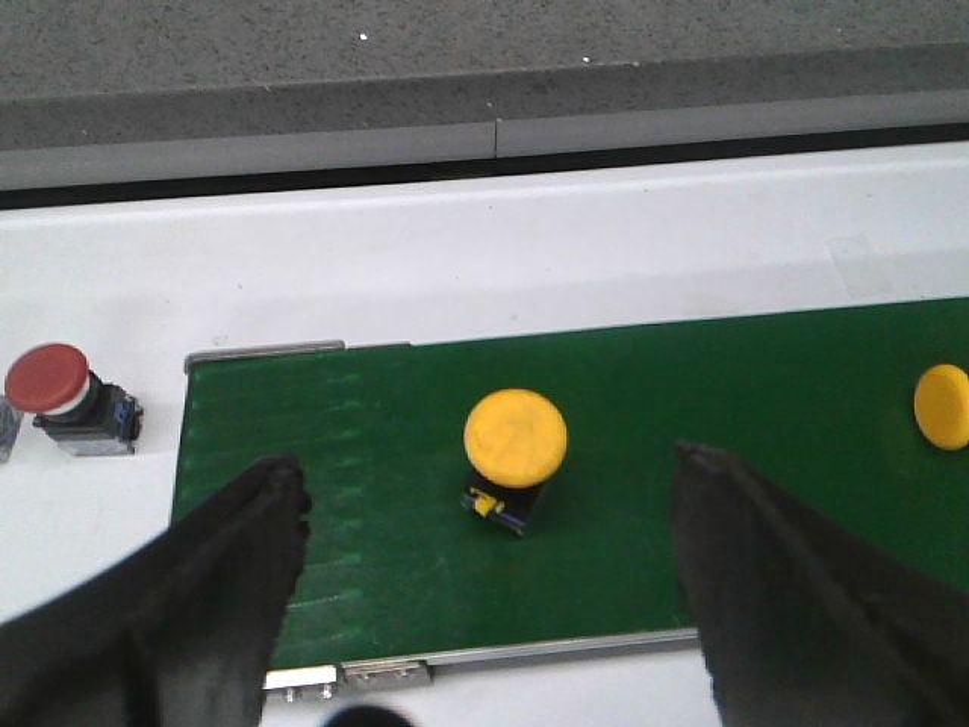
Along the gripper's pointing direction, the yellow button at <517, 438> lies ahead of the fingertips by 162 mm.
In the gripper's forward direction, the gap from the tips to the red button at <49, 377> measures 239 mm.
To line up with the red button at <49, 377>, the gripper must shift left.
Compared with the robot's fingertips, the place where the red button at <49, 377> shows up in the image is higher.
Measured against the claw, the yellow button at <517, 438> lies right.
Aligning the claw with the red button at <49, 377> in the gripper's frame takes 208 mm left and 76 mm down.
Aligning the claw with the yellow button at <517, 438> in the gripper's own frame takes 15 mm right and 69 mm down.
